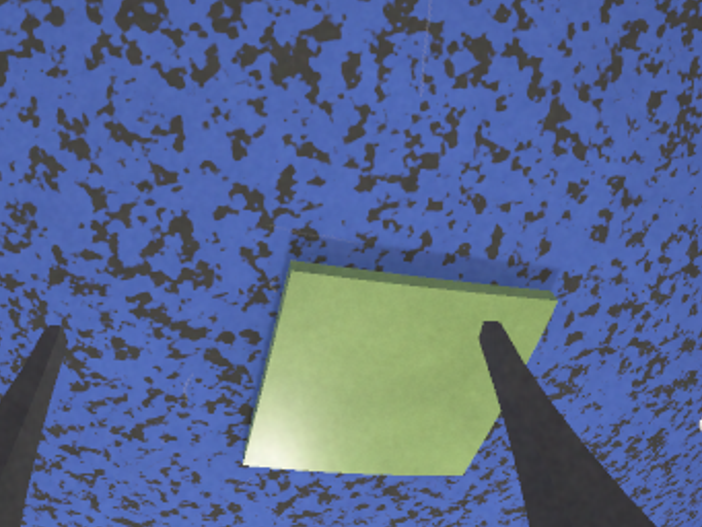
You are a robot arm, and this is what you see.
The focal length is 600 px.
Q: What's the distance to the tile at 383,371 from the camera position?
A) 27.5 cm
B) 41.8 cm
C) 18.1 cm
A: C
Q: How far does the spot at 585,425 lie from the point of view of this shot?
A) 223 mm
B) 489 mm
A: A
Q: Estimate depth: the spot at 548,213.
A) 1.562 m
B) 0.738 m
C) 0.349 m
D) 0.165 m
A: D
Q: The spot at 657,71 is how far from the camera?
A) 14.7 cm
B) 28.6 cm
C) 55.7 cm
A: A
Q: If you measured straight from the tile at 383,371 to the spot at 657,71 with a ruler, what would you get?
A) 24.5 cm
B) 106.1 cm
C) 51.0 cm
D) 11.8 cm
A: D
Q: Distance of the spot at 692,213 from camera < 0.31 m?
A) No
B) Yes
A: B
